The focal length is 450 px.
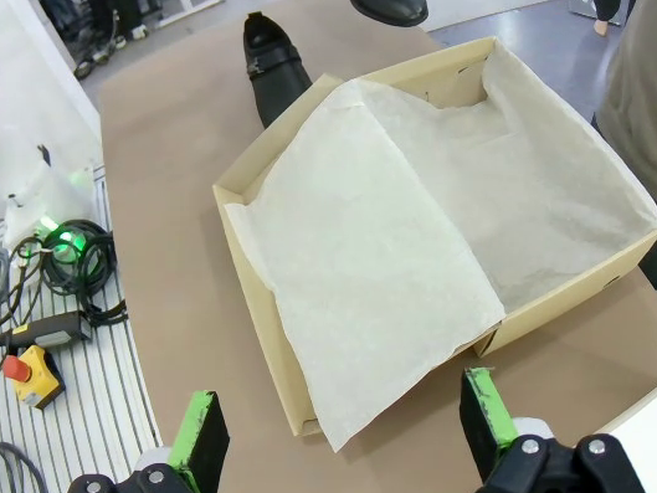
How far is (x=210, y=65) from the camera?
0.833 m

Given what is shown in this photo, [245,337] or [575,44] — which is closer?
[245,337]

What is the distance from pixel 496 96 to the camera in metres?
0.538

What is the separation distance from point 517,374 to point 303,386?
0.228m

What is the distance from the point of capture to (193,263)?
600 millimetres

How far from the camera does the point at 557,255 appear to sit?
17.90 inches

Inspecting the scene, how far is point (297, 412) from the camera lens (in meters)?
0.453

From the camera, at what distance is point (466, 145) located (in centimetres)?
55.0

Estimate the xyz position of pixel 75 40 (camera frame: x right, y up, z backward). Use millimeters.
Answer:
(-2060, 1664, -3014)

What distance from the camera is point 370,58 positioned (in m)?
0.689

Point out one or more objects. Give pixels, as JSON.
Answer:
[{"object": "box", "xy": [574, 291]}]

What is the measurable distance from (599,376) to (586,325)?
6.0 cm

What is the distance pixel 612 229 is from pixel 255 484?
467 mm

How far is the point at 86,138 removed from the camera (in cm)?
223.7

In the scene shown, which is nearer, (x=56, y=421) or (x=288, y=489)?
(x=288, y=489)

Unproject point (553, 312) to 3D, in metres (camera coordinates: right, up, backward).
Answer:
(0.227, -0.067, -0.418)

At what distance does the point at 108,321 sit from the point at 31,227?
0.273 metres

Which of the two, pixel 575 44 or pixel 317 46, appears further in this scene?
pixel 575 44
